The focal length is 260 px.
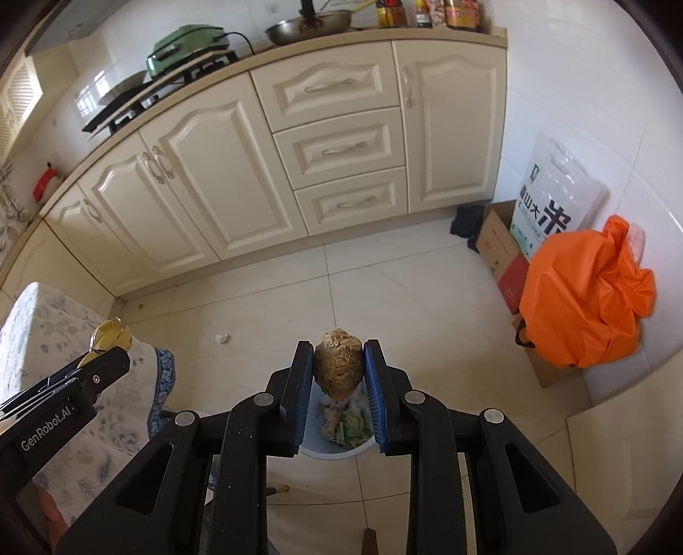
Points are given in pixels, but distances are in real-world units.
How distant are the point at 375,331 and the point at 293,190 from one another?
0.540 metres

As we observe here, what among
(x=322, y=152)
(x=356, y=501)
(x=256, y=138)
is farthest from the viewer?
(x=322, y=152)

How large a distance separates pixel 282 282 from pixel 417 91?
32.98 inches

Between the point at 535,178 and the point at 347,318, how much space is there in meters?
0.735

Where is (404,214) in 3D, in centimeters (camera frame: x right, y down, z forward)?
(27.4, -26.1, 100.5)

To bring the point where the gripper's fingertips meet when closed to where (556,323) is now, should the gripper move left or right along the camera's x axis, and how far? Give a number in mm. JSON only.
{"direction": "right", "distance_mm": 442}

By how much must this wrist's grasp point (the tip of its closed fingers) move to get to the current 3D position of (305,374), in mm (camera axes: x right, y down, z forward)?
(-12, -2, -38)

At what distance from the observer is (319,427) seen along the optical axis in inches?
24.78

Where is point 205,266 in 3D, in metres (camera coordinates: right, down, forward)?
(-0.580, -0.060, 1.086)

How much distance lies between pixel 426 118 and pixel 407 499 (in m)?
1.107

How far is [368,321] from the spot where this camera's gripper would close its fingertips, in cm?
73.2

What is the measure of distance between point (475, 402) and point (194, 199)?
111.3cm

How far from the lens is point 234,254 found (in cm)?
105.1

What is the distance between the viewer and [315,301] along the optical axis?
93.9 centimetres

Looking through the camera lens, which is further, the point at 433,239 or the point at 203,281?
the point at 203,281

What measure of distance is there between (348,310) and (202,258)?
658mm

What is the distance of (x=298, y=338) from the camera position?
0.858 meters

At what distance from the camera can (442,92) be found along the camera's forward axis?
615 millimetres

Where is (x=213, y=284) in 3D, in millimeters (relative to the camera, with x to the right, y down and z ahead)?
(-550, 18, 1104)

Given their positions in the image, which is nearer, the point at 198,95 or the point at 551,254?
the point at 551,254

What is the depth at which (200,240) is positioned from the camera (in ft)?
3.153

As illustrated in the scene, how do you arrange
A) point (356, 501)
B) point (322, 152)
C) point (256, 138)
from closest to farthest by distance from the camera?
point (356, 501)
point (256, 138)
point (322, 152)

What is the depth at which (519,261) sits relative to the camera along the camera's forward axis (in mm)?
648

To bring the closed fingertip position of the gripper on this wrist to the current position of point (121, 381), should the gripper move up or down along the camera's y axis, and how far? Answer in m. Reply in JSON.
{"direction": "down", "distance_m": 0.095}

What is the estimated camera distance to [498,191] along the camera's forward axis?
0.900 metres

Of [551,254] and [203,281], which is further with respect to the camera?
[203,281]

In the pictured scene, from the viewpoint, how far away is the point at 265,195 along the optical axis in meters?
0.853
